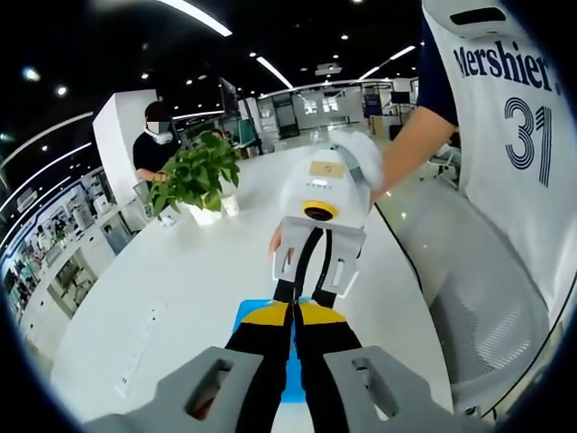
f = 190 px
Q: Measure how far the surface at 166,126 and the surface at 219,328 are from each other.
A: 155.6 centimetres.
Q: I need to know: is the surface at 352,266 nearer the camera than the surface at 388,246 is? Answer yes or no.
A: Yes.
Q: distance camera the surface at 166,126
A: 116.7 centimetres.
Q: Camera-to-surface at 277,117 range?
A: 551.1 centimetres.
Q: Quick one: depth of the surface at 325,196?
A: 12.9 centimetres.
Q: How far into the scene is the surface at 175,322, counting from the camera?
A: 32.3 centimetres.
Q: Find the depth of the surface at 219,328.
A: 30.7 centimetres.
